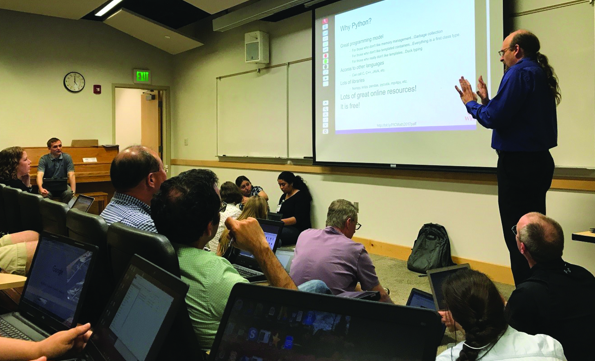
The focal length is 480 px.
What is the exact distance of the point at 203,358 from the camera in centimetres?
116

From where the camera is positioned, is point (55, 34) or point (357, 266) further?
point (55, 34)

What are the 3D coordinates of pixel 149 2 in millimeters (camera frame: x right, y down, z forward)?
(-2245, -2715, 7290)

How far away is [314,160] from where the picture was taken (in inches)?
229

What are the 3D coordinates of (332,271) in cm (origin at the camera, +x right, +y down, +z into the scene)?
(17, 44, 234)

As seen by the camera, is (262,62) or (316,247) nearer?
(316,247)

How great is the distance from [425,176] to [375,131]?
745 mm

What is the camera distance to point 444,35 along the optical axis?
4353 millimetres

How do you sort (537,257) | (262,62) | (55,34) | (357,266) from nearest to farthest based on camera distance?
(537,257) → (357,266) → (262,62) → (55,34)

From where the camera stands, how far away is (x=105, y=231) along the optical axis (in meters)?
1.62

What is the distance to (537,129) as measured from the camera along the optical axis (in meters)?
2.89

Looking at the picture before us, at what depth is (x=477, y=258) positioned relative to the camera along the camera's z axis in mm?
4347

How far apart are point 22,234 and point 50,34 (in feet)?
20.6

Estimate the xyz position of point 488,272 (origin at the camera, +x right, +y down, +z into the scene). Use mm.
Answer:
(1682, 813, 4222)

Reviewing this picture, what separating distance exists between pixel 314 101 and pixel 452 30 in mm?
1901

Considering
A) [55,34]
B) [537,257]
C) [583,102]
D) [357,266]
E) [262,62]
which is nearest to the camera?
[537,257]

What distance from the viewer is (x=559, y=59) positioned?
373cm

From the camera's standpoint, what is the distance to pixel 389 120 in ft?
16.1

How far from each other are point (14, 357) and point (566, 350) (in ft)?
5.64

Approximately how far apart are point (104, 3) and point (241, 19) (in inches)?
86.7

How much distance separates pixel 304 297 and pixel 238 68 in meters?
6.70

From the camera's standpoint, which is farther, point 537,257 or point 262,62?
point 262,62

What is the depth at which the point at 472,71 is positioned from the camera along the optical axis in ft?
13.7
